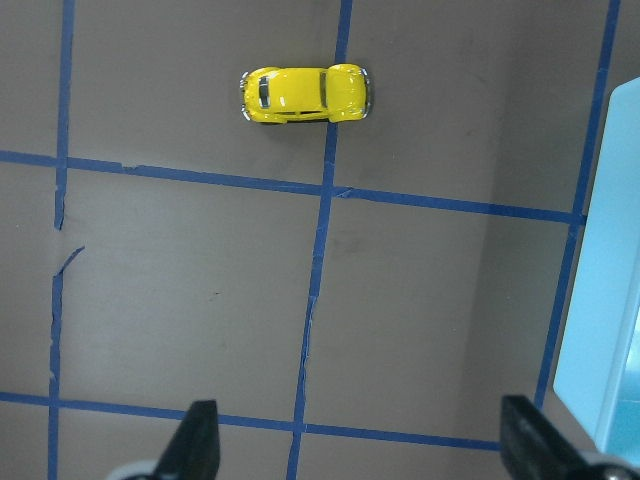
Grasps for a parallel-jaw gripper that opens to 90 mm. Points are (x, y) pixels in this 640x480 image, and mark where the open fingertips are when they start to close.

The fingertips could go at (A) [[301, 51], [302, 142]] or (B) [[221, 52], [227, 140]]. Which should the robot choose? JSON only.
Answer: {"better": "A", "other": "misses"}

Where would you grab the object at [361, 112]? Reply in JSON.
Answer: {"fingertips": [[305, 59], [306, 134]]}

